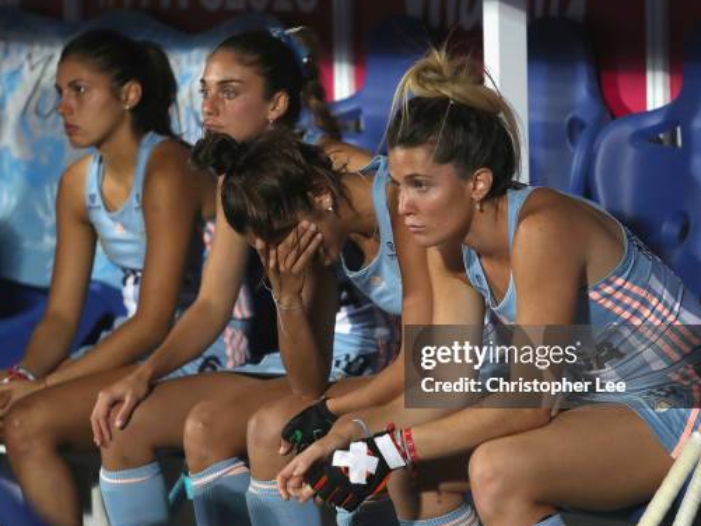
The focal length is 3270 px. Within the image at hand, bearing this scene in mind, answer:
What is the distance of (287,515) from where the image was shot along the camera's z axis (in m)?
6.71

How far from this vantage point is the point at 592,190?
329 inches

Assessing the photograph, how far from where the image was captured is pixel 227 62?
7.80 m

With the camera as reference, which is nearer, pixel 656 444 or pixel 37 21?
pixel 656 444

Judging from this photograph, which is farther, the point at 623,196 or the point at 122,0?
the point at 122,0

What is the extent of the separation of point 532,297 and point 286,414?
1.09m

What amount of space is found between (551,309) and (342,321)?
204 cm

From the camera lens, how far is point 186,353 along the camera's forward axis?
7.62 m

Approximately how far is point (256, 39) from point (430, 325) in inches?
59.5

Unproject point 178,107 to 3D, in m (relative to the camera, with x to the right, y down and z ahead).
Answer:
(-0.53, -0.48, 10.12)

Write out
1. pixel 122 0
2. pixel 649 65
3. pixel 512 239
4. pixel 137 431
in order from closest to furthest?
pixel 512 239 → pixel 137 431 → pixel 649 65 → pixel 122 0

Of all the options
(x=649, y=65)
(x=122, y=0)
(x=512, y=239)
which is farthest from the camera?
(x=122, y=0)

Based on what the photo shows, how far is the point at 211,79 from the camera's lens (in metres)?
7.81

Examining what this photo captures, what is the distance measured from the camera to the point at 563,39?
8701 mm

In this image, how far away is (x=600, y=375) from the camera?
20.5 ft

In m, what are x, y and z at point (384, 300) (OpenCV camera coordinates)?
(0.07, 0.08, 7.10)

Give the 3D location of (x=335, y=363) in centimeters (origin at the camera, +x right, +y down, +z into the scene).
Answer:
(-4, 23, 761)

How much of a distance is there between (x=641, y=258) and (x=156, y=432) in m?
1.54

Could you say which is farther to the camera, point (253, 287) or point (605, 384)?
point (253, 287)

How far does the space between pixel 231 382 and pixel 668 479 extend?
179cm

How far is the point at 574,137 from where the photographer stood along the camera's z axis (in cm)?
865

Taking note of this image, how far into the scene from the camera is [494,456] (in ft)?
18.8

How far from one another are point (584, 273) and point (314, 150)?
0.94 meters
